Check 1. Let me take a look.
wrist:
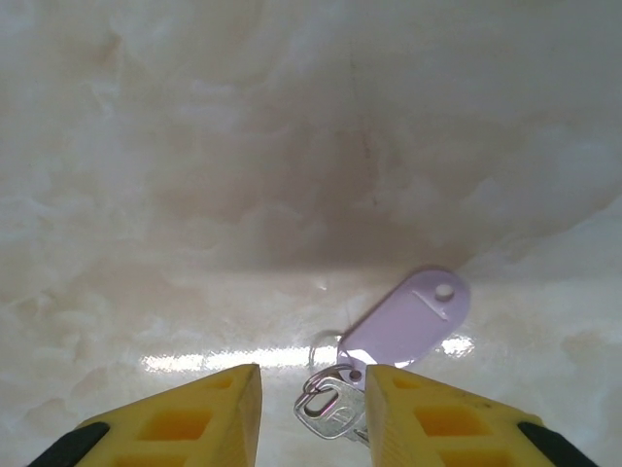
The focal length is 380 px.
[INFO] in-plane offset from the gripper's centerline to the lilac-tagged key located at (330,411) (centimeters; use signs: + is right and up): (+0.6, -4.0)
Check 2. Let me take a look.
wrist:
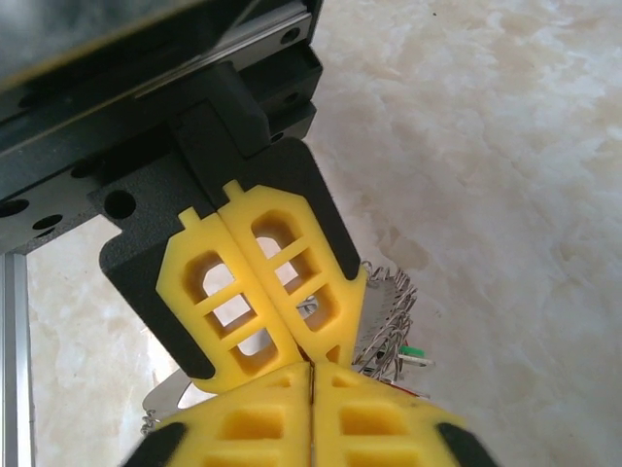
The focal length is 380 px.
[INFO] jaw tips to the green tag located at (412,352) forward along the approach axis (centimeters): 11.8
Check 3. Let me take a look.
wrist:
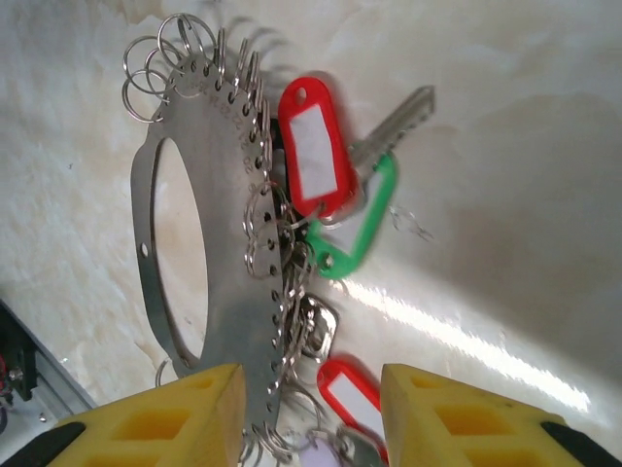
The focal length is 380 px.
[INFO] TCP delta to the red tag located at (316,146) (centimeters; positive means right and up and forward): (+0.1, +4.4, +6.0)
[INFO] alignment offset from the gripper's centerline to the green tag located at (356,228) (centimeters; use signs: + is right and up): (+1.5, +1.9)
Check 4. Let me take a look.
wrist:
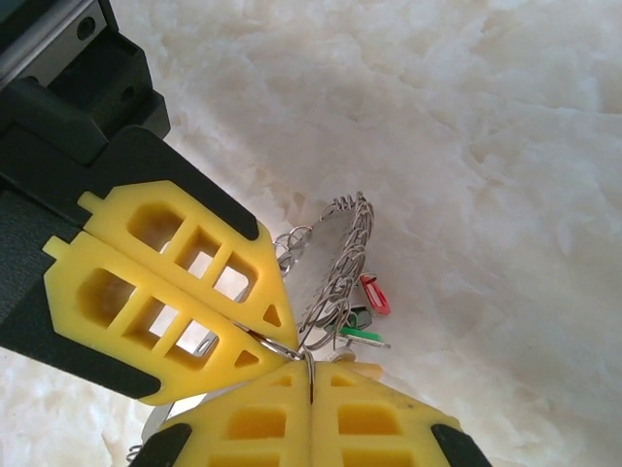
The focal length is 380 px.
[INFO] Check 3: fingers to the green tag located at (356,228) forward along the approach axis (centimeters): 5.0
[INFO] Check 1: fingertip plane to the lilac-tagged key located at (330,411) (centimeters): 2.5
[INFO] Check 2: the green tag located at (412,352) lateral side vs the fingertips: right
